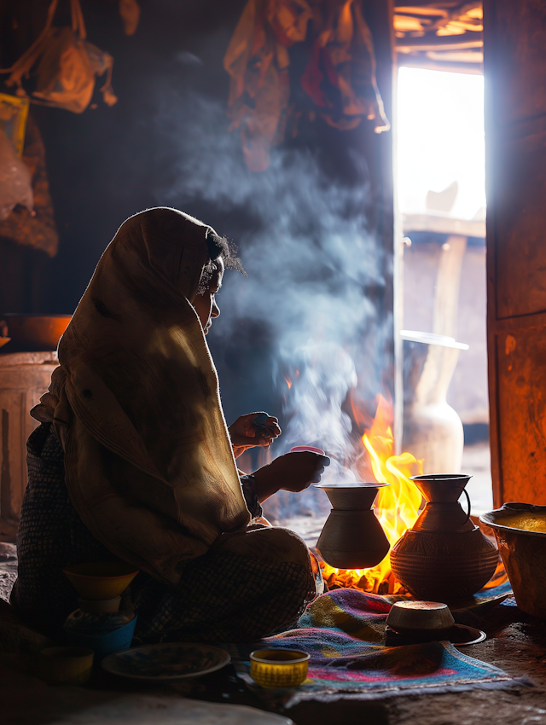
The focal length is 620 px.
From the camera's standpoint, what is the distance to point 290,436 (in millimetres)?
7156

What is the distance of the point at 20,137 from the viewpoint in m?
6.28

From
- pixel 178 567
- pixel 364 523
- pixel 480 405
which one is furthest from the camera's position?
pixel 480 405

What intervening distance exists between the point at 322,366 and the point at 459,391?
6473 millimetres

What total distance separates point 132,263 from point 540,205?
3153mm

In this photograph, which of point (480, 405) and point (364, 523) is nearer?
point (364, 523)

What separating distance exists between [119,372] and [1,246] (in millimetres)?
4681

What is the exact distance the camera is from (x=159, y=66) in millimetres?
6887

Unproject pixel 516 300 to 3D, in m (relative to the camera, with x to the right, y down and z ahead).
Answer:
(1.72, -0.44, 4.40)

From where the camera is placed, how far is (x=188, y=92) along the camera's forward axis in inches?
275

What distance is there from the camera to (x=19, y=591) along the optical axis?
2283mm

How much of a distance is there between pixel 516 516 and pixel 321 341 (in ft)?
14.2

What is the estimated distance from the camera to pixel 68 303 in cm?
647

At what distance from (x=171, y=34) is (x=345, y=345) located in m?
4.04

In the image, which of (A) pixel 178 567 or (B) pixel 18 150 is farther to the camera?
(B) pixel 18 150

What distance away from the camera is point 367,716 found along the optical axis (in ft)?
6.07

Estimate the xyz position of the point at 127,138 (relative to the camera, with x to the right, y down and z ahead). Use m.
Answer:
(-1.58, -2.43, 6.73)

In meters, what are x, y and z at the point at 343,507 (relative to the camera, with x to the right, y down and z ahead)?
(0.39, 0.81, 3.44)

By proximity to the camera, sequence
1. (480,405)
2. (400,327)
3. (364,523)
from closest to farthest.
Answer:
(364,523), (400,327), (480,405)

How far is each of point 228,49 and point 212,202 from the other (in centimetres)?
180

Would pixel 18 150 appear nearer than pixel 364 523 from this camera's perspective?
No

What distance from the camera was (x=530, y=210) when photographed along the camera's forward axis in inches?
171

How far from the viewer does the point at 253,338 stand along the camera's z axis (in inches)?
280
